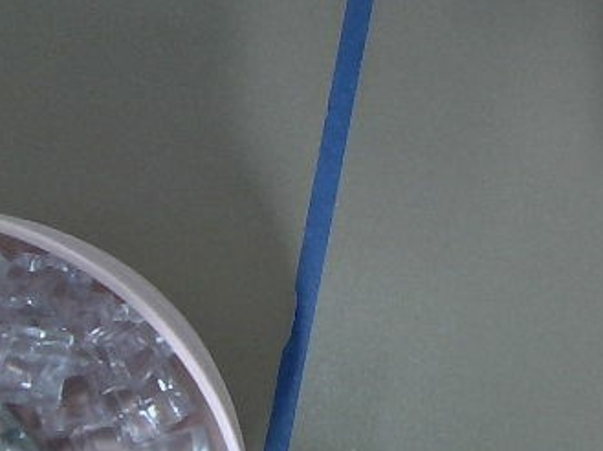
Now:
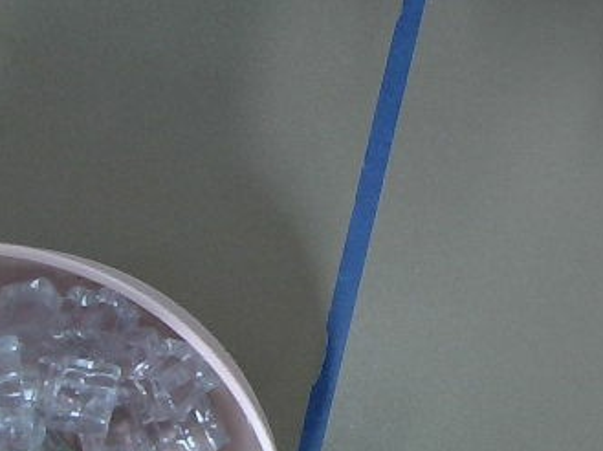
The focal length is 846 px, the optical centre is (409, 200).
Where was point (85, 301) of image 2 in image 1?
[33, 266]
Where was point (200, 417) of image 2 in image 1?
[163, 384]
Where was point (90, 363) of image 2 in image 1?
[42, 332]
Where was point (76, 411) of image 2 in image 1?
[26, 382]
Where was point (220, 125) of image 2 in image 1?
[173, 76]
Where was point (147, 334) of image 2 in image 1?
[102, 299]
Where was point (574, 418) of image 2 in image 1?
[560, 375]
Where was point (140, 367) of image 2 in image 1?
[94, 334]
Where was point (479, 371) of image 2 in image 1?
[458, 328]
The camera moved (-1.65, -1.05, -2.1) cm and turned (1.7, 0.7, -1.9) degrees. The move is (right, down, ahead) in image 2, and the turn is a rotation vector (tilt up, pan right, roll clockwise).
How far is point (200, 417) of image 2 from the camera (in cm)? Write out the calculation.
Same point in image 1: (163, 384)
Lens distortion: small
With the camera's turn undone = (163, 384) rotated by (-1.7, -0.7, 1.9) degrees = (144, 403)
Disparity in x = 144 - 200 = -56 px
Pixels from centre = 144 - 409 = -265 px
Depth = (focal length * move right - pixels from centre * move ahead) / disparity = (846 * (-1.65) - (-265) * (-2.1)) / (-56) = (-1395.9 - 556.5) / (-56) = -1952.4 / (-56) = 34.9 cm
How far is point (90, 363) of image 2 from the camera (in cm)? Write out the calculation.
Same point in image 1: (42, 332)
Lens distortion: small
With the camera's turn undone = (42, 332) rotated by (-1.7, -0.7, 1.9) degrees = (23, 346)
Disparity in x = 23 - 90 = -67 px
Pixels from centre = 23 - 409 = -386 px
Depth = (focal length * move right - pixels from centre * move ahead) / disparity = (846 * (-1.65) - (-386) * (-2.1)) / (-67) = (-1395.9 - 810.6) / (-67) = -2206.5 / (-67) = 32.9 cm
